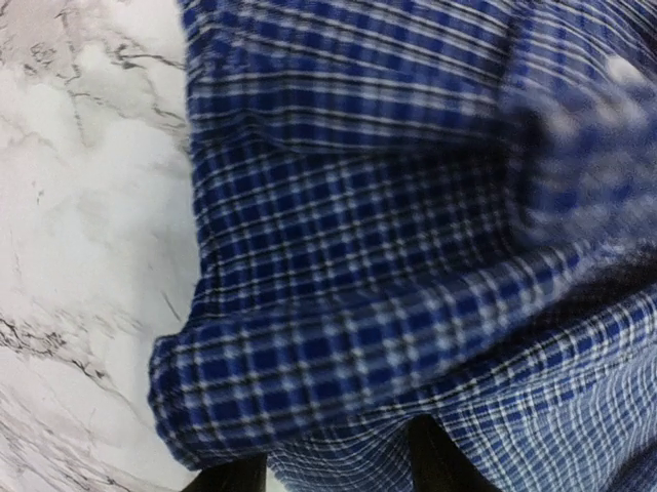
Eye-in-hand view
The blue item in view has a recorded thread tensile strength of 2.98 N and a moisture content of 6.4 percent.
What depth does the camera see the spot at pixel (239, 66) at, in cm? approx. 7 cm
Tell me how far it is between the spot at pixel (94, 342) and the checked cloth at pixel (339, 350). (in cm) approx. 8 cm
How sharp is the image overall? The image is somewhat soft, with noticeable blur in places, particularly towards the upper right.
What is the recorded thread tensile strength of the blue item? The recorded thread tensile strength of the blue item is 2.98 N.
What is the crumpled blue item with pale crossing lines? A piece of checked fabric
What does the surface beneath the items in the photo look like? White marble with grey veining
